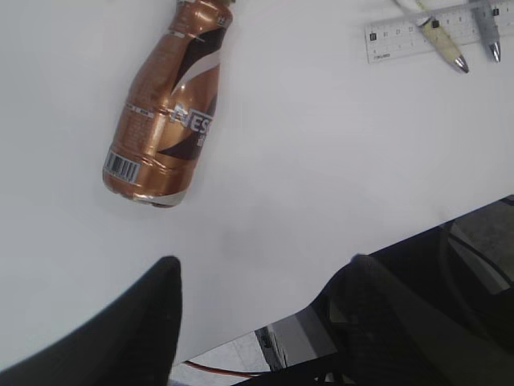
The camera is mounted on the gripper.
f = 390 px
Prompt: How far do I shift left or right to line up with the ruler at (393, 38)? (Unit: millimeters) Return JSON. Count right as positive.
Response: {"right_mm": 101}

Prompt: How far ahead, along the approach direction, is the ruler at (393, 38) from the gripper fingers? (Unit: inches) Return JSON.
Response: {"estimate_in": 8.8}

